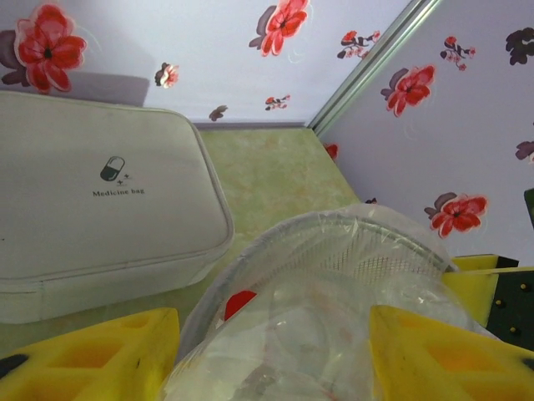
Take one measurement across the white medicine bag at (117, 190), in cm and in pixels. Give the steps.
Real span ≈ 24.0 cm
Opposite edges: (117, 105), (117, 302)
Span in the image = 302 − 105 = 197 px
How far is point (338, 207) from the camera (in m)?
0.696
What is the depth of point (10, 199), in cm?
29.4
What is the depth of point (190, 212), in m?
0.386
